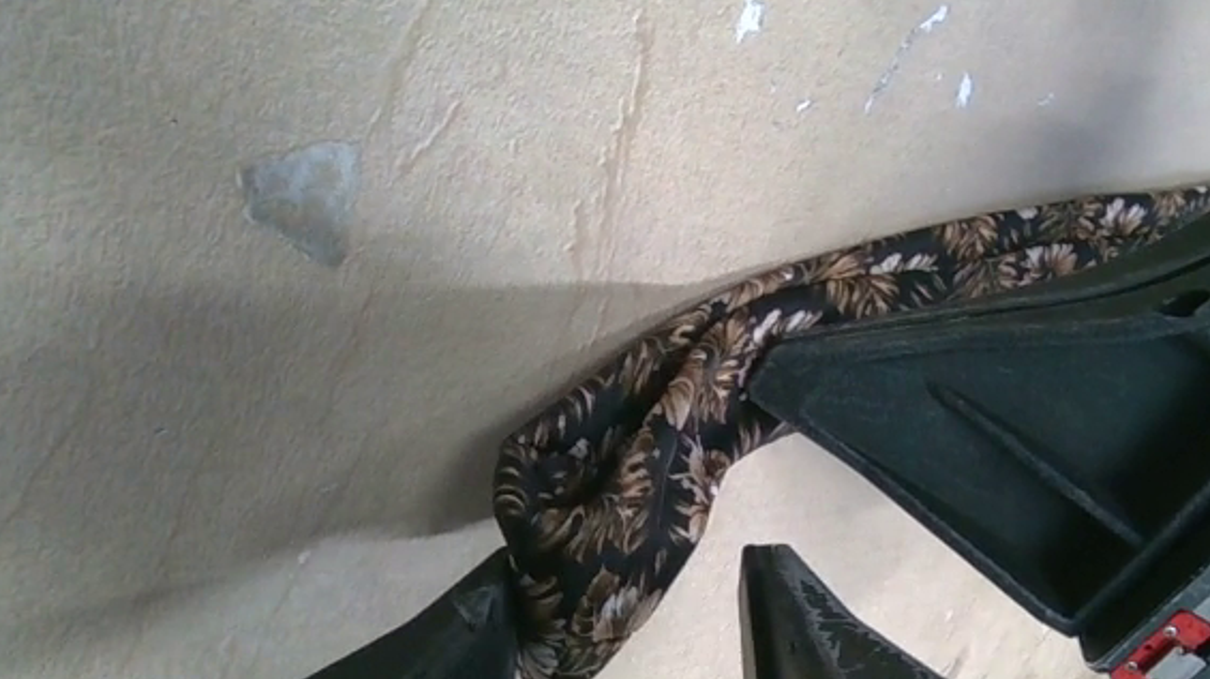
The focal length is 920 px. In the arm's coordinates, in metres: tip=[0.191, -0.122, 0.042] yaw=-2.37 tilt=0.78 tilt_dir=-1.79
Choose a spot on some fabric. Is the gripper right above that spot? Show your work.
Fabric: at (611, 470)
Where the gripper would land: (620, 544)
Gap right in the picture ≈ 0.007 m
Gap up in the picture ≈ 0.007 m
Picture right, in the arm's axes = (cos(yaw), sin(yaw)) = (cos(-2.37), sin(-2.37)) = (-0.717, -0.697)
Picture up, in the arm's axes = (-sin(yaw), cos(yaw)) = (0.697, -0.717)
Move = gap right × picture right + gap up × picture up = 0.007 × (-0.717, -0.697) + 0.007 × (0.697, -0.717) = (0.000, -0.010) m
New position = tip + move = (0.191, -0.122) + (0.000, -0.010) = (0.191, -0.132) m
Distance to move = √(0.000² + (-0.010)²) = 0.010 m
Lined up (within 0.02 m)? 0.010 < 0.02, so yes
